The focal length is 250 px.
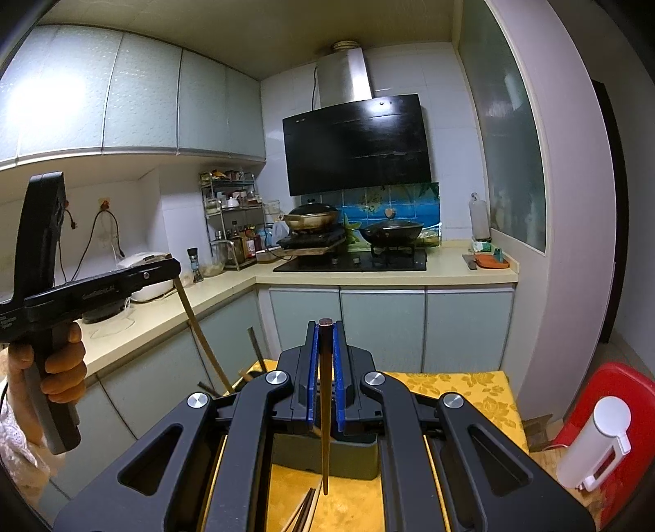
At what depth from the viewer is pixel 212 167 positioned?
53.59 inches

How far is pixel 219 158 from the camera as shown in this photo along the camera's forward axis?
4.155ft

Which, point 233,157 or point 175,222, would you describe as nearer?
point 175,222

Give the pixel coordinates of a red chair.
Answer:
(614, 393)

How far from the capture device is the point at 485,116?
3.038 feet

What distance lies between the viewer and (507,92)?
570mm

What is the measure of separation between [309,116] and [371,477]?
1.626m

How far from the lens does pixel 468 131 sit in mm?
1126

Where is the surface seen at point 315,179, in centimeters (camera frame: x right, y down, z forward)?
(-5.4, -52.7, 141.9)

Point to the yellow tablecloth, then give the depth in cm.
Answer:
(471, 385), 44.9 cm

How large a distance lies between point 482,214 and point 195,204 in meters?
1.610

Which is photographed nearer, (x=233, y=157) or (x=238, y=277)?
(x=238, y=277)

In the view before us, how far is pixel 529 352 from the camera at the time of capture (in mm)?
598

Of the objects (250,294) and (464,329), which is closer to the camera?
(464,329)

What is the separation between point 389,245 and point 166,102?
1.314m

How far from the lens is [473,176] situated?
1.193 m

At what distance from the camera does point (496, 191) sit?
3.344ft

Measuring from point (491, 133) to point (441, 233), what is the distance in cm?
65.4

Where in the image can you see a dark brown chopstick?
[324,409]

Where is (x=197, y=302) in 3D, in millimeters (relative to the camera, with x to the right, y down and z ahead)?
(-506, 133, 906)

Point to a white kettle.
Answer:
(598,442)
